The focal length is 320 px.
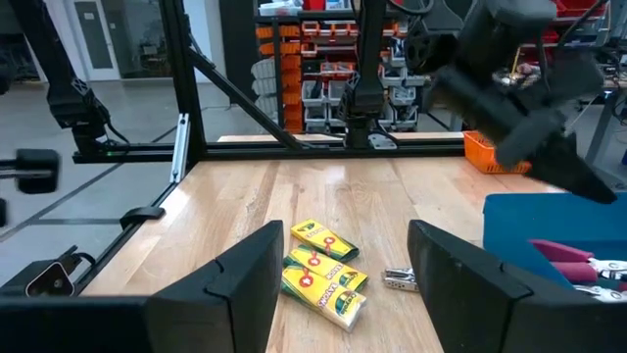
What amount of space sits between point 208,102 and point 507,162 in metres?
4.321

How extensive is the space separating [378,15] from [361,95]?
0.479 feet

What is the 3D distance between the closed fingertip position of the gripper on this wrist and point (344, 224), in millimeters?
362

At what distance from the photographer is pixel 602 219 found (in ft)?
1.314

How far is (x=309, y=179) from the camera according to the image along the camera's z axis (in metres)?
0.599

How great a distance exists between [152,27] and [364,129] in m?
5.202

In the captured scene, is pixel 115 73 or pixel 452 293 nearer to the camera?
pixel 452 293

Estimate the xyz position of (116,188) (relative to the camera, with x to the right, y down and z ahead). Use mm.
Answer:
(-1568, 79, 2498)

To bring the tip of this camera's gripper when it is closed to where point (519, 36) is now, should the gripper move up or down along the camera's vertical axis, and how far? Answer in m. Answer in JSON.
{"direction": "up", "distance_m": 0.149}

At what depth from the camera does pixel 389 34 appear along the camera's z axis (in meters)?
2.052

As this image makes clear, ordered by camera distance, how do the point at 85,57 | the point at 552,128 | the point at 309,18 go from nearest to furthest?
1. the point at 552,128
2. the point at 309,18
3. the point at 85,57

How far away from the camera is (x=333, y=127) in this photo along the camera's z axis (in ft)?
7.326

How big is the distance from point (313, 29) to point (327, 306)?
7.597 feet

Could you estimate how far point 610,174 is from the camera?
2458 mm

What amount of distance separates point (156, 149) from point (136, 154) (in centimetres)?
4.4

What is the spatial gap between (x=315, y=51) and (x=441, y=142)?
185.5 cm

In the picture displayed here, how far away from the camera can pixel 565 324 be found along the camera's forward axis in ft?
0.154

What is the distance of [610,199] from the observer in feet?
0.946

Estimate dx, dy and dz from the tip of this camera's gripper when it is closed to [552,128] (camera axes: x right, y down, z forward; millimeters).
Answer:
(184, -59, 148)

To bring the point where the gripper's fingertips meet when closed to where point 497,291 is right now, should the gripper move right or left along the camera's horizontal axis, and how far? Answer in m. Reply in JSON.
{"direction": "right", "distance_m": 0.025}

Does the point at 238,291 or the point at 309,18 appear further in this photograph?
the point at 309,18

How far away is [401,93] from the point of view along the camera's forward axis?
2.180 m

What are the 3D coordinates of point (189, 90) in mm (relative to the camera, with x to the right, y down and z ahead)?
(-250, -177, 636)

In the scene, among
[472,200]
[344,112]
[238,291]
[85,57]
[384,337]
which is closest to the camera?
[238,291]

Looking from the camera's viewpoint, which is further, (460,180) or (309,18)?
(309,18)

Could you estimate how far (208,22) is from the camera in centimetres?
407.2

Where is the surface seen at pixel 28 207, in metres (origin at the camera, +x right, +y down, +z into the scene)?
(-2.037, 0.204, 2.245)
